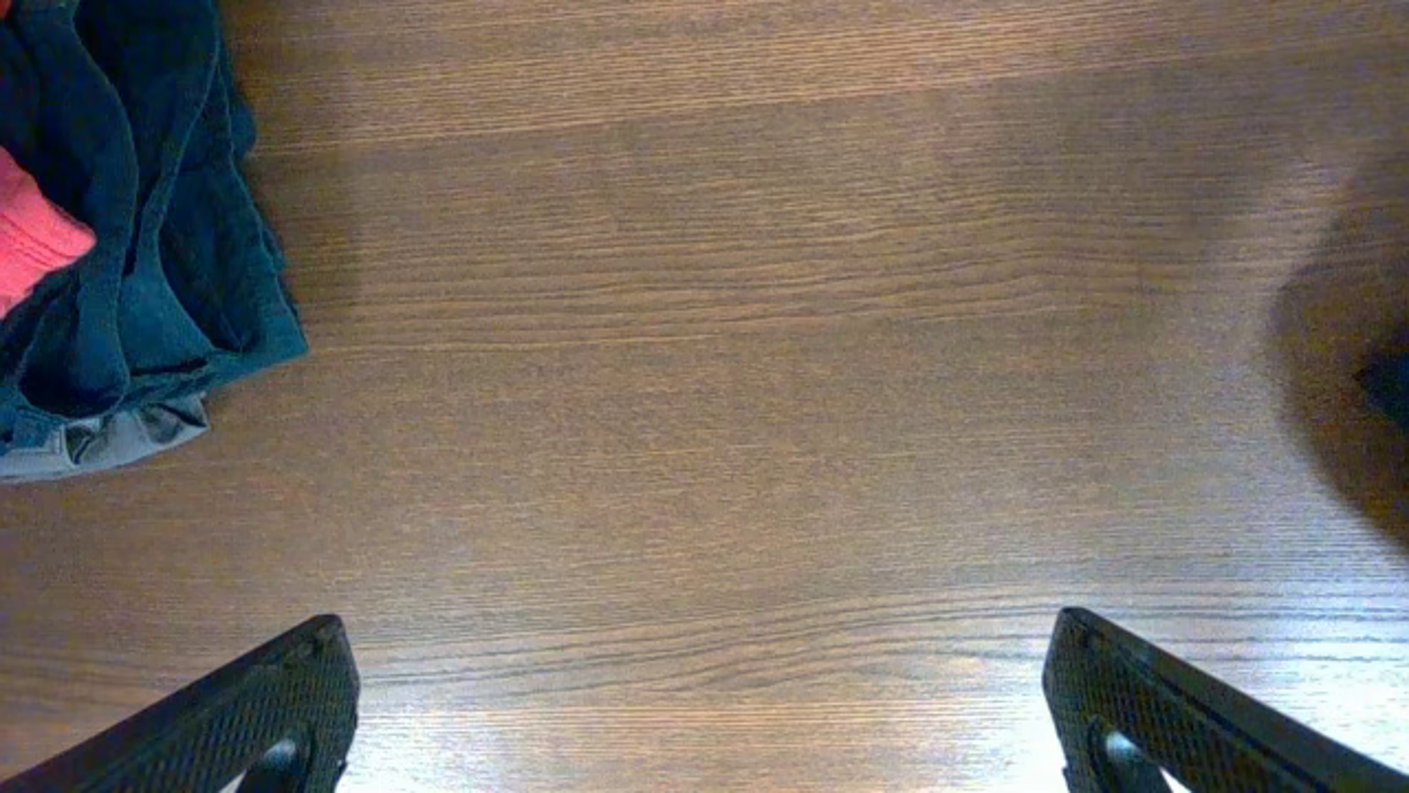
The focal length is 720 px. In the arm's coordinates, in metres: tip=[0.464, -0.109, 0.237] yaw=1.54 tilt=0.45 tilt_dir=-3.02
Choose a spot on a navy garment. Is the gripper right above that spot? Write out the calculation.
Navy garment: at (164, 318)
Spot straight below the gripper: (741, 462)
Gap right in the picture ≈ -0.238 m
Gap up in the picture ≈ 0.061 m
Picture right, in the arm's axes = (cos(yaw), sin(yaw)) = (cos(1.54), sin(1.54)) = (0.031, 1.000)
Picture up, in the arm's axes = (-sin(yaw), cos(yaw)) = (-1.000, 0.031)
Move = gap right × picture right + gap up × picture up = -0.238 × (0.031, 1.000) + 0.061 × (-1.000, 0.031) = (-0.068, -0.236) m
Target = tip + move = (0.464, -0.109) + (-0.068, -0.236) = (0.396, -0.345) m
Length of the move = √((-0.068)² + (-0.236)²) = 0.246 m
Lined up (within 0.02 m)? 0.246 ≥ 0.02, so no
